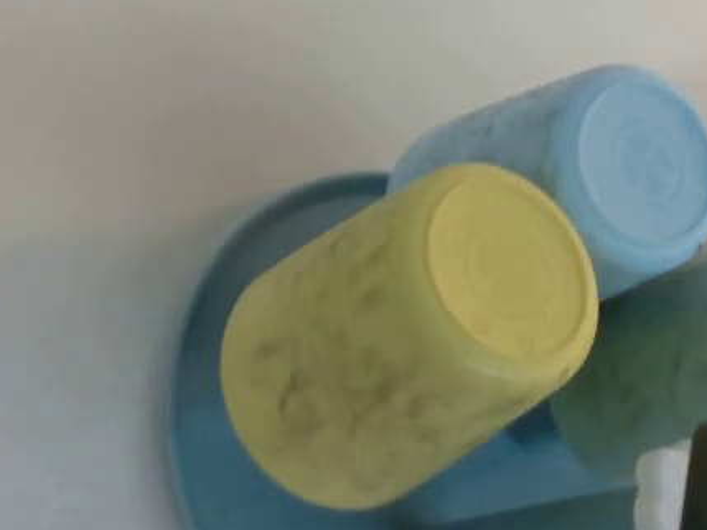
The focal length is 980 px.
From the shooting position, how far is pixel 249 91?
1.311 feet

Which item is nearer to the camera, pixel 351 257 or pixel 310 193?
pixel 351 257

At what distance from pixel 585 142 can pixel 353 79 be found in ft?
0.568

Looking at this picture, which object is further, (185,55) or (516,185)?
(185,55)

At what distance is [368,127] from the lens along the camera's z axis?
418 mm

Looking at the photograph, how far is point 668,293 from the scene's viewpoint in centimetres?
30.2

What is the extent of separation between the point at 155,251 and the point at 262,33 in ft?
0.372

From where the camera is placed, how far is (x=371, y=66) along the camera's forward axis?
16.97 inches

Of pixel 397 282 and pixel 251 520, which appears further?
pixel 251 520

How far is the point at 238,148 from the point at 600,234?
167 millimetres

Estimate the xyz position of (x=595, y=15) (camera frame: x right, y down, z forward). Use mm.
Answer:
(125, -130, 506)

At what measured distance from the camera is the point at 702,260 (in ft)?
0.981

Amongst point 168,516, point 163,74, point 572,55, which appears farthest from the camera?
point 572,55

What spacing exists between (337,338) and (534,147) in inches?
3.43

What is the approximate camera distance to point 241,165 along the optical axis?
38.5cm

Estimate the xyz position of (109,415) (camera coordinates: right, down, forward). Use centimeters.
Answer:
(-8.0, 4.9, 32.9)

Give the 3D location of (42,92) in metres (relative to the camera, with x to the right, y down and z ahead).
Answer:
(-0.113, -0.063, 0.363)

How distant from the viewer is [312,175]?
15.61 inches

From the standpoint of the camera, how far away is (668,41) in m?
0.522

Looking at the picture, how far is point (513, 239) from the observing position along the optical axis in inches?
9.16

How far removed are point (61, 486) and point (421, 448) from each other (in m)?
0.131

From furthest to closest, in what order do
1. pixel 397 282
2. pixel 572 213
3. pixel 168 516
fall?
pixel 168 516, pixel 572 213, pixel 397 282

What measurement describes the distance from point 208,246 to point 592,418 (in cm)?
15.0
